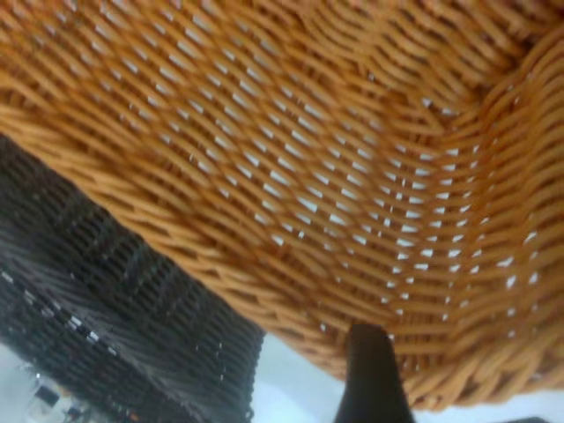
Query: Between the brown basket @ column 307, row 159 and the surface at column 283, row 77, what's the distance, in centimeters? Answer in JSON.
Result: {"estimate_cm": 3.2}
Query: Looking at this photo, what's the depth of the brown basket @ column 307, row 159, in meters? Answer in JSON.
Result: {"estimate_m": 0.195}
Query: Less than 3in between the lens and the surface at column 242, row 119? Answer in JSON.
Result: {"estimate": false}
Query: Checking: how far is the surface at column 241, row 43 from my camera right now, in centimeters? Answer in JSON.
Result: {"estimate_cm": 19.5}
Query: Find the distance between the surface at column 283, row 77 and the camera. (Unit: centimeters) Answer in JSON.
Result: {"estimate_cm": 19.8}
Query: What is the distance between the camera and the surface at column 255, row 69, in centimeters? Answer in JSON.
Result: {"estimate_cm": 19.7}
